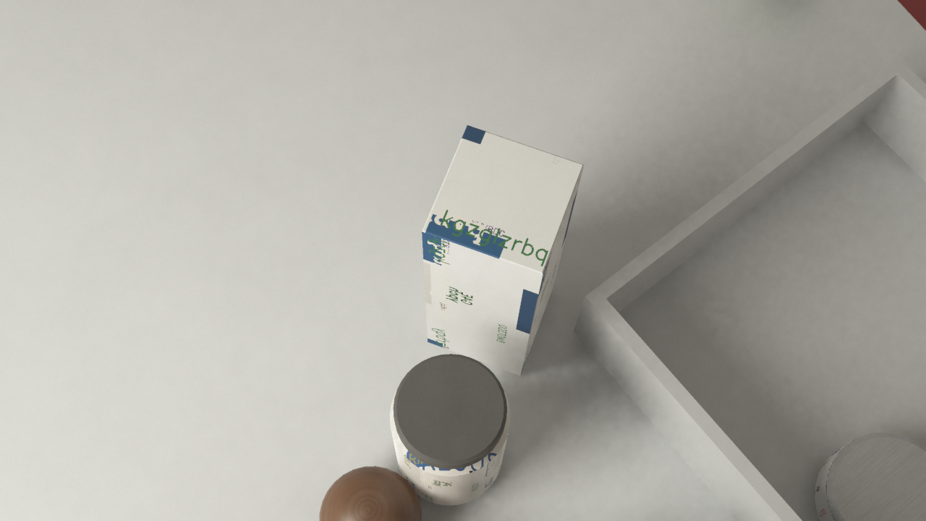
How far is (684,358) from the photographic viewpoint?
2.649ft

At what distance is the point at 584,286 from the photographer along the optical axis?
0.83 meters

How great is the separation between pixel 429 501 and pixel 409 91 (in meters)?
0.32

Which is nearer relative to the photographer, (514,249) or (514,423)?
(514,249)

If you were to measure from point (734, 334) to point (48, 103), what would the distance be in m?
0.56

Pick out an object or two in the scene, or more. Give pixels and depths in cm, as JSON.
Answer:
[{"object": "box", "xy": [495, 247], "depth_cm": 61.9}]

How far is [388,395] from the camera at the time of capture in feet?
2.62

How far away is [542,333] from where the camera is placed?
81.6 cm

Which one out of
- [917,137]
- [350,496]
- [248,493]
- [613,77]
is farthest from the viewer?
[613,77]

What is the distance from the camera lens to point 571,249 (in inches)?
33.10

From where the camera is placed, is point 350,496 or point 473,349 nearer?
point 350,496

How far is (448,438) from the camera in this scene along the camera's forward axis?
65.5cm

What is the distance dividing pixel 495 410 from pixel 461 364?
3.4 cm

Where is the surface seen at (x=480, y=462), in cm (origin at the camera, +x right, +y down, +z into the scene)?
(1.0, 12.0, 66.8)

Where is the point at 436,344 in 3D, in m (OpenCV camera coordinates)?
(-0.019, 0.061, 0.810)

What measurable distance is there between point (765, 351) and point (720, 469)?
11.7 cm

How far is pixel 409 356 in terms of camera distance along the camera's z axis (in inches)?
31.83

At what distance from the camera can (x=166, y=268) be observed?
831mm
